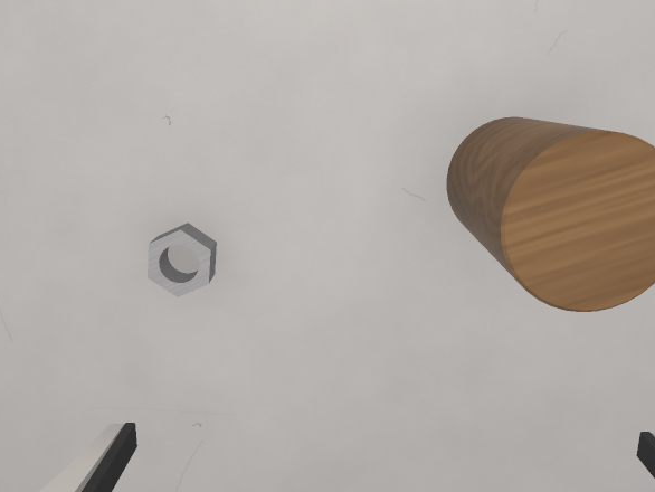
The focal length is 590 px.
Prompt: Which of these two is further from the camera: the cylinder at (x=569, y=209), the nut at (x=169, y=272)?
Response: The nut.

Prompt: Based on this photo, what's the distance between the nut at (x=169, y=272) and the surface at (x=275, y=289) (millimeters)?
Response: 46 mm.

Prompt: What distance separates the surface at (x=642, y=178) from the camera (millimeters)?
Response: 165 mm.

Prompt: Find the distance between the surface at (x=69, y=31) and the camera. Measure in millimeters.
Response: 237 mm.

Prompt: What's the distance from my viewpoint to the surface at (x=275, y=289) (millimeters)?
Response: 265 mm.

